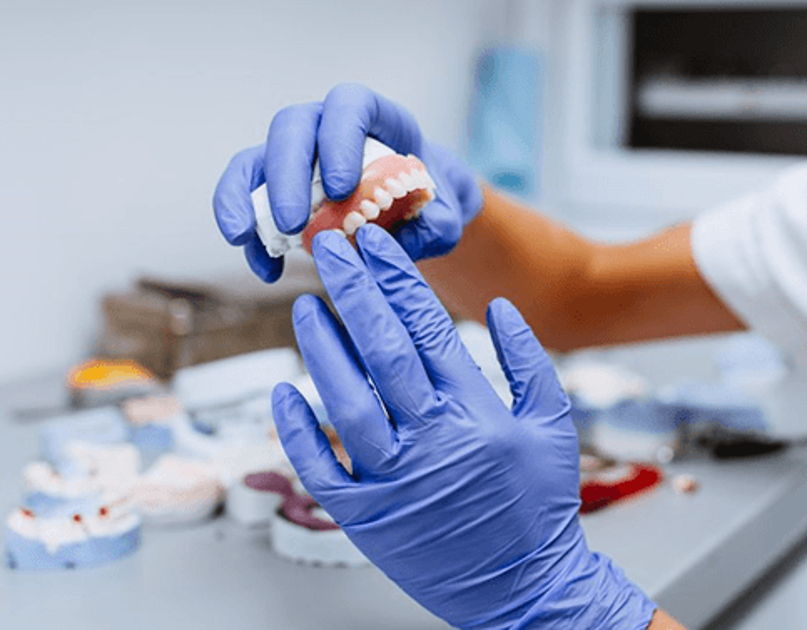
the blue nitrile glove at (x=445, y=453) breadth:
0.102 meters.
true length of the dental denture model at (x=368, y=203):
0.075 meters.
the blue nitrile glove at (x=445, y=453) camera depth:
0.651 meters.
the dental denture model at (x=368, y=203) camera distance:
0.691 meters.
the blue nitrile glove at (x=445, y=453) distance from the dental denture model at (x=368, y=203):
0.111 meters.
